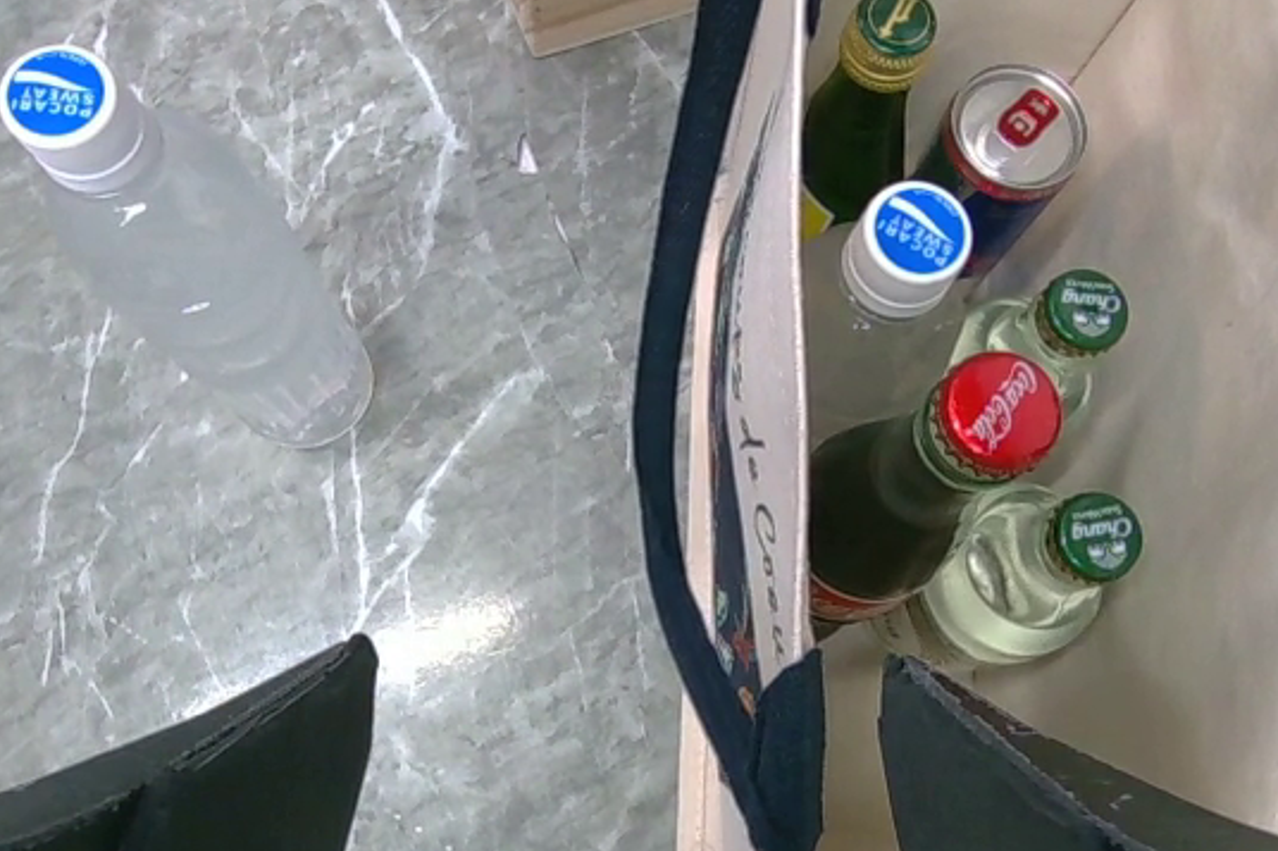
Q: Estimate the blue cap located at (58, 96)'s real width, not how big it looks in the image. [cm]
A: Around 2.6 cm.
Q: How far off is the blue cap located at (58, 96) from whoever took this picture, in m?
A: Around 0.237 m.
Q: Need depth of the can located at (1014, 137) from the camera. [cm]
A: Around 33.6 cm.
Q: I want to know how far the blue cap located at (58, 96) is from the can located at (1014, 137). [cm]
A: Around 30.2 cm.
